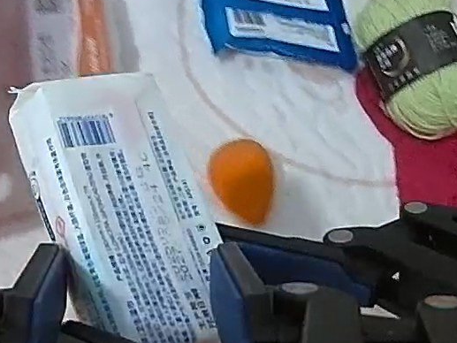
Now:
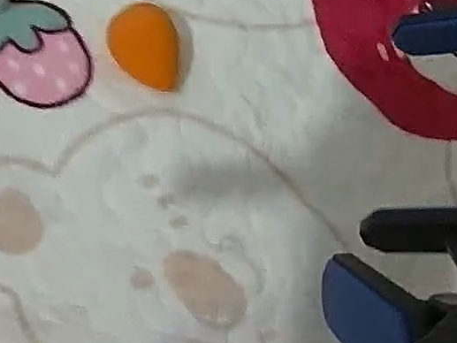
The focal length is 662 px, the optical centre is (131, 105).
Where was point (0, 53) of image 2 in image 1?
hidden
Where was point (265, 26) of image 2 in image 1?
[349, 180]
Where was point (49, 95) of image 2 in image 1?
hidden
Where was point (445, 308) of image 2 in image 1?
on the gripper
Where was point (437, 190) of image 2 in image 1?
out of view
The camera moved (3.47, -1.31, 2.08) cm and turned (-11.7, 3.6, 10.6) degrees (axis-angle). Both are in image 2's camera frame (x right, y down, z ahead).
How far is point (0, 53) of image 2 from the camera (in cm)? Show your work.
In image 1: hidden, so can't triangulate
Estimated depth ≈ 37.6 cm
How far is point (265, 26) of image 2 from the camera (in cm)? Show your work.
In image 1: (349, 180)
Lens distortion: too large to triangulate
Estimated depth ≈ 41.9 cm
